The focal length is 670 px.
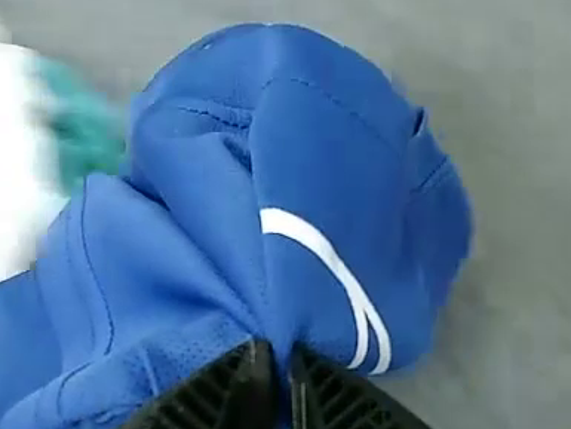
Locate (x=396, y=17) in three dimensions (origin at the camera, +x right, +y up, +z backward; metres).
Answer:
(0.059, 0.105, -0.366)

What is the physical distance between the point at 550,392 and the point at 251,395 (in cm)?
23.8

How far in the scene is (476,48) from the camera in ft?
1.17

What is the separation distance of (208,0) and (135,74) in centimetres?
5.7

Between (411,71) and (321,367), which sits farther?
(411,71)

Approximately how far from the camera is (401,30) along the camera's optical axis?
36.3cm

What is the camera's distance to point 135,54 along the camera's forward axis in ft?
1.22

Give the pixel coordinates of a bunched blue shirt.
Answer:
(292, 244)

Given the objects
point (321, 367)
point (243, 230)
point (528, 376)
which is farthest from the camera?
point (528, 376)

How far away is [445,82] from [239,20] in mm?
115

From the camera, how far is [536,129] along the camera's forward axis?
344 millimetres

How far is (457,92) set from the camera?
1.159 feet

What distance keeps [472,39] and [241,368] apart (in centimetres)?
28.8

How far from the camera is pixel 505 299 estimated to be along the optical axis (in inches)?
12.72

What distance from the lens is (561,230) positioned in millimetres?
329

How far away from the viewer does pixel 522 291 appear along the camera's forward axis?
1.060ft

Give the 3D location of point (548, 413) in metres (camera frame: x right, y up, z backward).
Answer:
(0.122, -0.093, -0.308)

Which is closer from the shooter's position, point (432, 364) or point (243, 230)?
point (243, 230)
